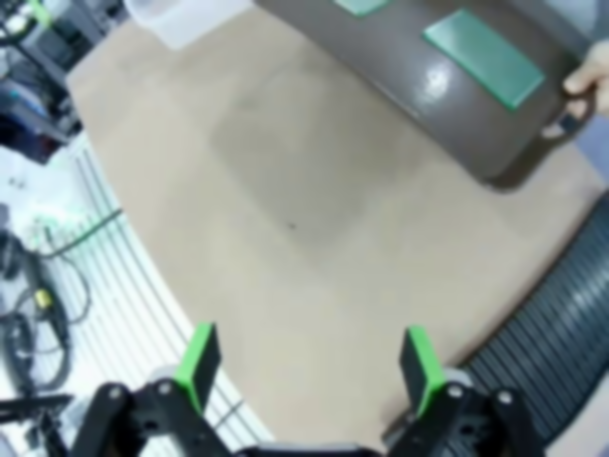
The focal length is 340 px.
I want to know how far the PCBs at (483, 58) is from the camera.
276 mm

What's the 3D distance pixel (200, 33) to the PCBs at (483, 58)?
467 mm

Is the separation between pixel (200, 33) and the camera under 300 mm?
Nope

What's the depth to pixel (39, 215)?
581 mm

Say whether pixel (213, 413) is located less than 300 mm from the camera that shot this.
Nope

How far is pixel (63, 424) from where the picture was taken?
545 mm

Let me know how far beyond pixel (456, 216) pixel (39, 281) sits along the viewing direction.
192 mm

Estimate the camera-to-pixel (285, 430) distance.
384 mm

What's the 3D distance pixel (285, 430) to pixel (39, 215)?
650 mm

